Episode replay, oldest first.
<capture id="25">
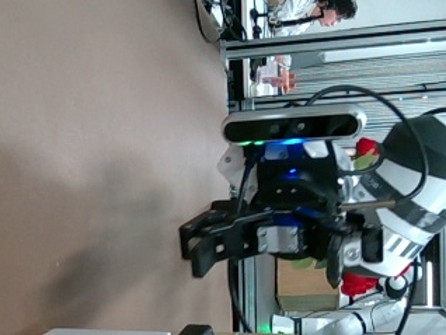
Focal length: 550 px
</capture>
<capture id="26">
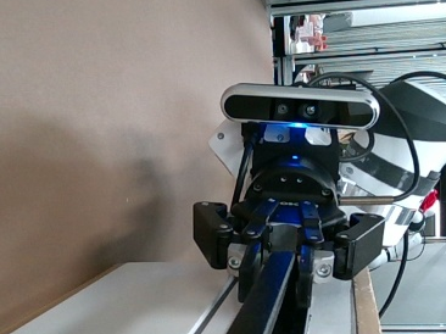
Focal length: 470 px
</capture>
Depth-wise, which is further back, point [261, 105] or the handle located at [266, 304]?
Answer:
point [261, 105]
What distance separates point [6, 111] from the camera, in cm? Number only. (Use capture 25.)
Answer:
39.7
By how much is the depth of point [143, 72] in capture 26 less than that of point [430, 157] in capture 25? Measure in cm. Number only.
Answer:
11.4
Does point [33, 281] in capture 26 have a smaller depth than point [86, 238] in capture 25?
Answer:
yes
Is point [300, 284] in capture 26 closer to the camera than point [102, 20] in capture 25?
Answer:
yes
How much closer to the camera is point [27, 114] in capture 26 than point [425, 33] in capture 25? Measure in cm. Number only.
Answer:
109.4
